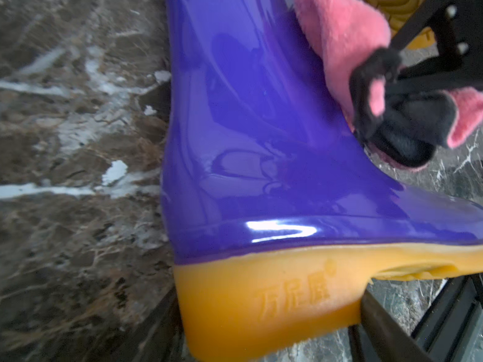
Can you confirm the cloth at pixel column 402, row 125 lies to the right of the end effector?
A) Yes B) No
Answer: A
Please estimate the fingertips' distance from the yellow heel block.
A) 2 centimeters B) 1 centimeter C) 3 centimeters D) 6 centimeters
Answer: C
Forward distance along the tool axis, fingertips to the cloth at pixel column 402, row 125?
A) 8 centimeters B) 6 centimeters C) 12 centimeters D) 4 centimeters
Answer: A
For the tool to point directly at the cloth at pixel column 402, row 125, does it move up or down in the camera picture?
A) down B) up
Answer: B
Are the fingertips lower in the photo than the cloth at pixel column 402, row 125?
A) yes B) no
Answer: A
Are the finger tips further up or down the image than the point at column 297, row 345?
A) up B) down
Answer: A
